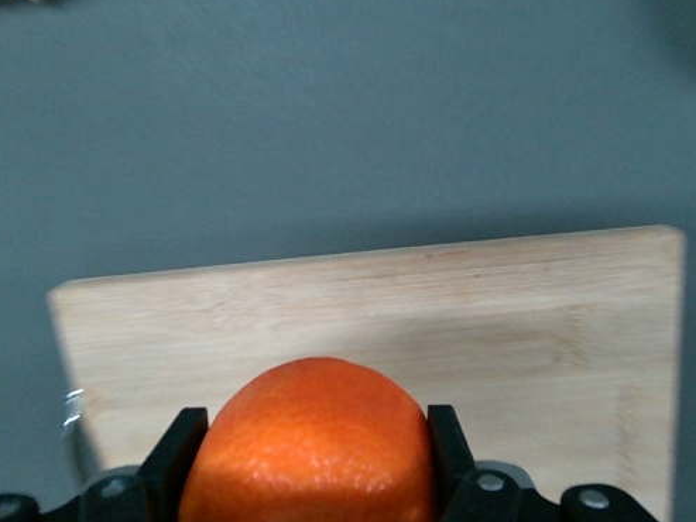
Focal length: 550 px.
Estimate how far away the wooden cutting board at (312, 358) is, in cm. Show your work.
Real span ≈ 33.5 cm
Edge pixels: (63, 347), (676, 375)
Span in pixels = √((676 - 63)² + (375 - 347)²) = 614 px
Distance = focal length × real span / span in pixels = 550 × 33.5 / 614 = 30.0 cm
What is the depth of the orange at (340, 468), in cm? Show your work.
Real span ≈ 5.7 cm
Edge pixels: (192, 468), (431, 468)
Span in pixels = 431 - 192 = 239 px
Distance = focal length × real span / span in pixels = 550 × 5.7 / 239 = 13.1 cm
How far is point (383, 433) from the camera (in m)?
0.13
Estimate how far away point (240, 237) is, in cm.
29.5
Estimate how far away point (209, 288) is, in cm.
28.8
